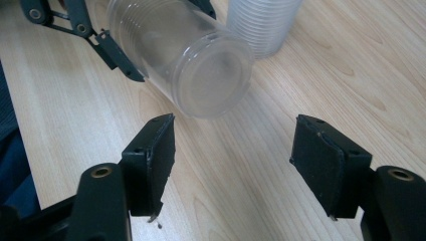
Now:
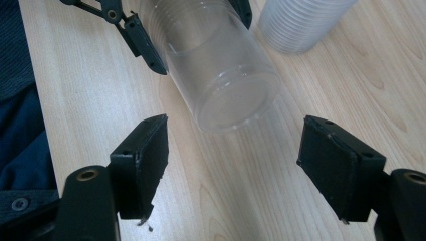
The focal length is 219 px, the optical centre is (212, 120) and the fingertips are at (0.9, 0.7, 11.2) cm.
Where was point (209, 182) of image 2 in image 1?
[202, 193]
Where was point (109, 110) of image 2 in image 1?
[93, 140]
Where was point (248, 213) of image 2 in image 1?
[248, 219]
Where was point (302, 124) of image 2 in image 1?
[294, 122]
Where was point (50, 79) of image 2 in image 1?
[33, 120]
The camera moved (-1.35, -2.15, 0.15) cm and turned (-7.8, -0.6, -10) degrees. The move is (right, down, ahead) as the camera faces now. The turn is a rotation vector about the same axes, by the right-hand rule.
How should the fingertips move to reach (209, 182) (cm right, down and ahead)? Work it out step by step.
In image 1: (202, 193)
Lens distortion: small
Without the rotation = (202, 193) rotated by (7.8, 0.6, 10) degrees = (195, 159)
Parallax in y = 159 - 182 = -23 px
Pixels from centre = 159 - 120 = 39 px
Depth = (focal length · move down - pixels from centre · move ahead) / parallax = (219 · (-2.15) - 39 · 0.15) / (-23) = (-470.85 - 5.85) / (-23) = -476.7 / (-23) = 20.7 cm
Right of the camera = (x - centre x) · depth / focal length = (209 - 212) · 20.7 / 219 = -0.3 cm
Down from the camera = (y - centre y) · depth / focal length = (182 - 120) · 20.7 / 219 = 5.9 cm
Offset = (right, down, depth) - fingertips = (-0.3, 5.9, 20.7) - (0.9, 0.7, 11.2) = (-1.2, 5.2, 9.5) cm
Between the fingers? no
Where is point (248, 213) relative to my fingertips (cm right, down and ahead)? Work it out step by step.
In image 1: (248, 219)
Lens distortion: small
Without the rotation = (248, 219) rotated by (7.8, 0.6, 10) degrees = (234, 190)
Parallax in y = 190 - 213 = -23 px
Pixels from centre = 190 - 120 = 70 px
Depth = (focal length · move down - pixels from centre · move ahead) / parallax = (219 · (-2.15) - 70 · 0.15) / (-23) = (-470.85 - 10.5) / (-23) = -481.35 / (-23) = 20.9 cm
Right of the camera = (x - centre x) · depth / focal length = (248 - 212) · 20.9 / 219 = 3.4 cm
Down from the camera = (y - centre y) · depth / focal length = (213 - 120) · 20.9 / 219 = 8.9 cm
Offset = (right, down, depth) - fingertips = (3.4, 8.9, 20.9) - (0.9, 0.7, 11.2) = (2.5, 8.2, 9.7) cm
Between the fingers? no
